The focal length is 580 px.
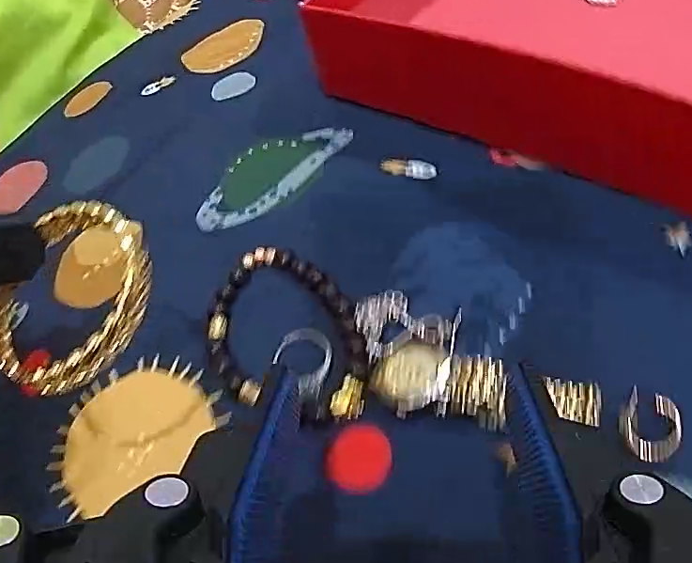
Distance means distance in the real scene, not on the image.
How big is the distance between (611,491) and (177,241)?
0.200 meters

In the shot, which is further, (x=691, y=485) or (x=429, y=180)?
(x=429, y=180)

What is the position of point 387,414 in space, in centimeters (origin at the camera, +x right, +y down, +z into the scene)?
(1.2, 4.0, 17.3)

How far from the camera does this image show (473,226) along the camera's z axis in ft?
0.663

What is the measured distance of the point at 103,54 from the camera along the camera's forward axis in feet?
1.357

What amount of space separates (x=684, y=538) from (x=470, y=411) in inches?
3.95

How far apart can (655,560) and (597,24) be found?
0.893 feet

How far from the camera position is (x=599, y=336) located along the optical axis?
0.167 m

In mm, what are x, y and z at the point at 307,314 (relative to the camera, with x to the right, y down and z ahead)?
(-13, 11, 200)

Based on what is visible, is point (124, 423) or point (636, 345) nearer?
point (636, 345)

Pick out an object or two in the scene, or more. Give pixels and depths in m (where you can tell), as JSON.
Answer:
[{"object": "watch", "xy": [413, 372], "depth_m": 0.171}, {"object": "bead bracelet", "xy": [286, 320]}]

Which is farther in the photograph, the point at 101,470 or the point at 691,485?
the point at 101,470

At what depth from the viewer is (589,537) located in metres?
0.070

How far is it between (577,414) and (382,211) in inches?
4.10

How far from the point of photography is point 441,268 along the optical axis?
0.196 meters

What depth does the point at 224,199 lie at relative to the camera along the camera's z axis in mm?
244

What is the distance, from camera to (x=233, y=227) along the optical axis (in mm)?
233

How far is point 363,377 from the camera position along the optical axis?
17.9 cm
